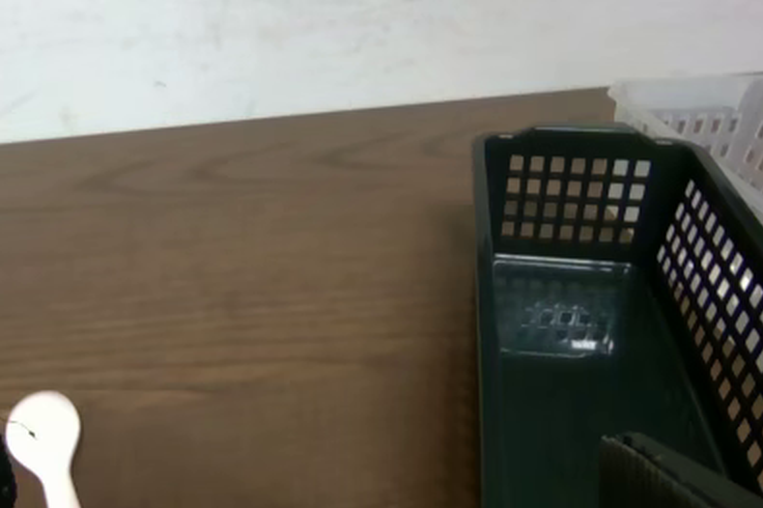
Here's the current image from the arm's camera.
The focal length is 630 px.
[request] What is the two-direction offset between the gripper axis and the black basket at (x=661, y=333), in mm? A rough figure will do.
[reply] Right by 210 mm, then down by 130 mm.
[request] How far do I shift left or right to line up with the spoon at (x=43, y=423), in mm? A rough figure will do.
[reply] Left by 122 mm.
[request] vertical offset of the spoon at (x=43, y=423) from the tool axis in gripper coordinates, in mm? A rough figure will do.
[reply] Down by 140 mm.
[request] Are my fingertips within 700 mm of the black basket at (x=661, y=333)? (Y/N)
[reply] Y.
